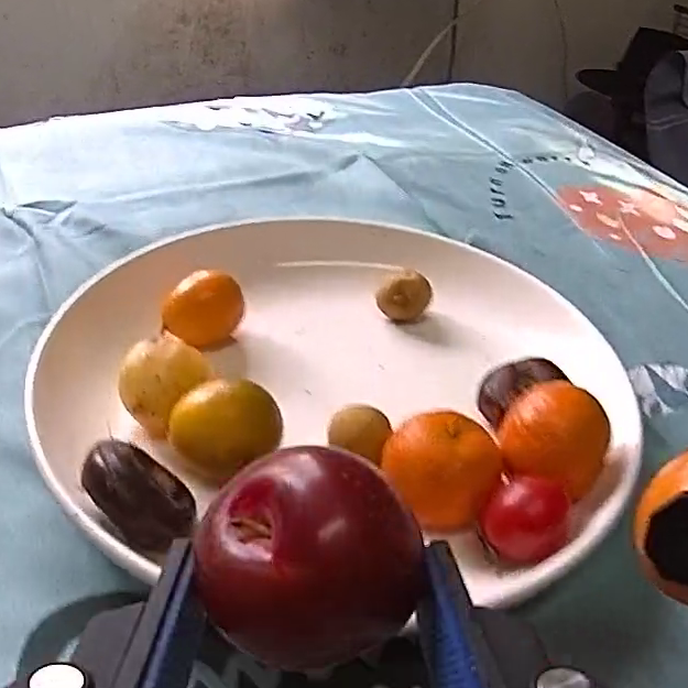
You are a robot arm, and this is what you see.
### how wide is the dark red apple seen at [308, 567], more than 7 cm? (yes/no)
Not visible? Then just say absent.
No.

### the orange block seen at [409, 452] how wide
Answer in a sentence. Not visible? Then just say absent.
absent

